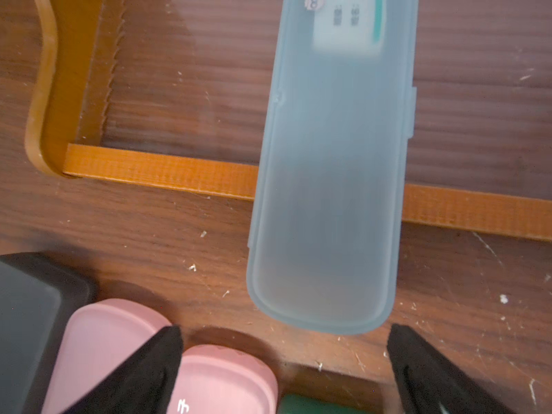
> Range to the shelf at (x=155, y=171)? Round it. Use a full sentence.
The photo places the shelf at (x=155, y=171) at a depth of 15 centimetres.
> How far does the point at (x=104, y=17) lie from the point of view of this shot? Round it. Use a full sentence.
Judging by eye, the point at (x=104, y=17) is 18 centimetres from the camera.
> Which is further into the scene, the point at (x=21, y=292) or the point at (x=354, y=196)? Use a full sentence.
In this photo, of the point at (x=21, y=292) and the point at (x=354, y=196), the more distant one is the point at (x=21, y=292).
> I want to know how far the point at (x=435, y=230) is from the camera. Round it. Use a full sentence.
Along the camera's viewing axis, the point at (x=435, y=230) is 15 centimetres out.
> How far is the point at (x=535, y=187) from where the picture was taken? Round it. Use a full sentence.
The camera is separated from the point at (x=535, y=187) by 14 centimetres.
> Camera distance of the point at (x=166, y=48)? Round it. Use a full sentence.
The point at (x=166, y=48) is at a depth of 18 centimetres.
